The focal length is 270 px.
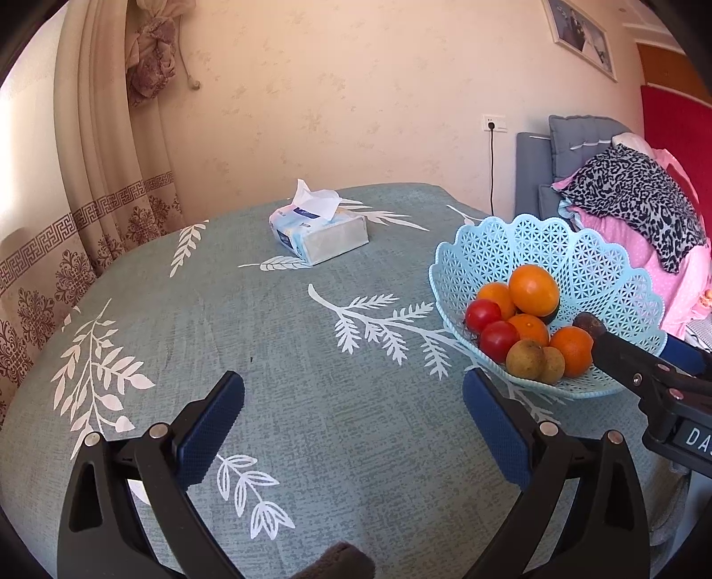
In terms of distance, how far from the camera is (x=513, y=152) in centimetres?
118.9

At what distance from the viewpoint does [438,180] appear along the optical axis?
1.203 m

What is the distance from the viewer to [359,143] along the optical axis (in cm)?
104.4

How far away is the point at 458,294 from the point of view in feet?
0.741

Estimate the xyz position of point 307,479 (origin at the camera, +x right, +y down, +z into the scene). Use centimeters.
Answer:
(-2.7, 11.0, 13.4)

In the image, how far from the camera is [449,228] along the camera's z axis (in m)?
0.388

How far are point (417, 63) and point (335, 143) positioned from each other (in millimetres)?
566

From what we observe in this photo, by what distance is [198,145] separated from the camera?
2.874 ft

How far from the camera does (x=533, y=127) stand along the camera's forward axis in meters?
1.123

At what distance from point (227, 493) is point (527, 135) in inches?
67.79

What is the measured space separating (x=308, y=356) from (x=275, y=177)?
40.20 inches

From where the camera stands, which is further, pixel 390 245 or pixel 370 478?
pixel 390 245

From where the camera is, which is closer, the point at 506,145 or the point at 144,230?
the point at 144,230

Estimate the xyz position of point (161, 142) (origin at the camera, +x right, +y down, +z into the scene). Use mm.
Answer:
(-762, -602, 770)

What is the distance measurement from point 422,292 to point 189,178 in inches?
43.96

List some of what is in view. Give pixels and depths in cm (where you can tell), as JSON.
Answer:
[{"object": "teal leaf-print tablecloth", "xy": [266, 334], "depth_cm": 24.4}, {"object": "tissue pack", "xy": [317, 232], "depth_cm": 32.1}, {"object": "curtain", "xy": [88, 178]}]

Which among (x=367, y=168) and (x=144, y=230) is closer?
(x=144, y=230)

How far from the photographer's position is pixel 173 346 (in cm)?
23.8
